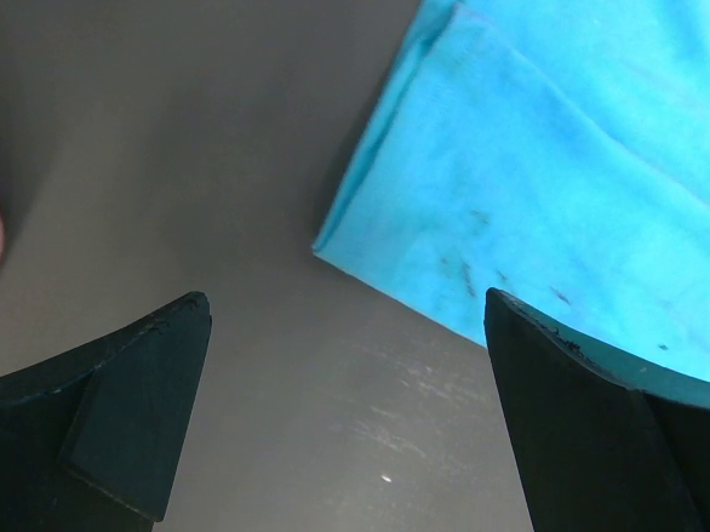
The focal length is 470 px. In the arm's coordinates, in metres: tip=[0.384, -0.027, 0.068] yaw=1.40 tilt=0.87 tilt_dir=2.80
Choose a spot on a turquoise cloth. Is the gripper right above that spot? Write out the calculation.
Turquoise cloth: at (538, 159)
Spot straight below the gripper: (322, 285)
Gap right in the image ~ 0.092 m
Gap up in the image ~ 0.053 m
Image right, in the arm's axes = (cos(yaw), sin(yaw)) = (cos(1.40), sin(1.40)) = (0.170, 0.985)
Image up, in the arm's axes = (-sin(yaw), cos(yaw)) = (-0.985, 0.170)
Move = gap right * image right + gap up * image up = 0.092 * (0.170, 0.985) + 0.053 * (-0.985, 0.170) = (-0.037, 0.100) m
Target = tip + move = (0.384, -0.027) + (-0.037, 0.100) = (0.347, 0.073) m
Distance to move = sqrt((-0.037)**2 + 0.100**2) = 0.107 m
Lined up (within 0.02 m)? 0.107 >= 0.02, so no
